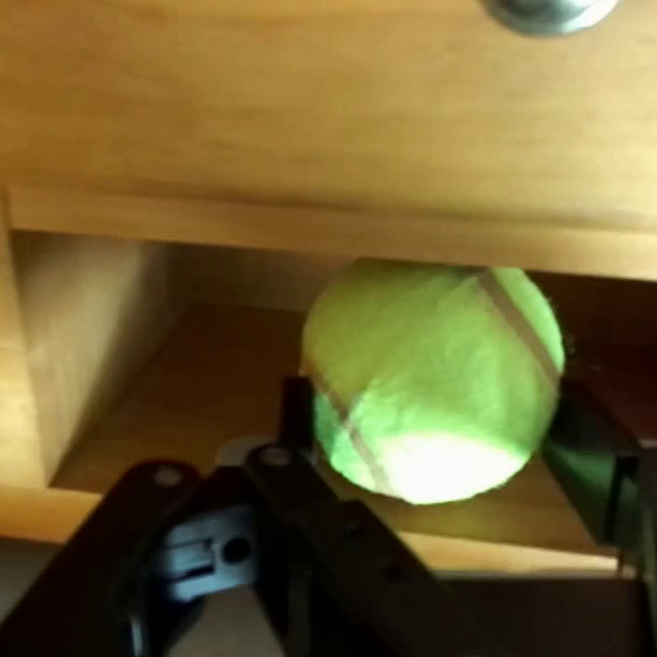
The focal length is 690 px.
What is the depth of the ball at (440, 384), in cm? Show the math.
True span ≈ 5.6 cm
Edge pixels: (310, 377), (559, 391)
Span in pixels = sqrt((559 - 310)^2 + (391 - 377)^2) = 249 px
Depth = focal length * true span / span in pixels = 690 * 5.6 / 249 = 15.5 cm
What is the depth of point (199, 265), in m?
0.29
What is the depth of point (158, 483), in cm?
11.3
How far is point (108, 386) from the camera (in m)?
0.21
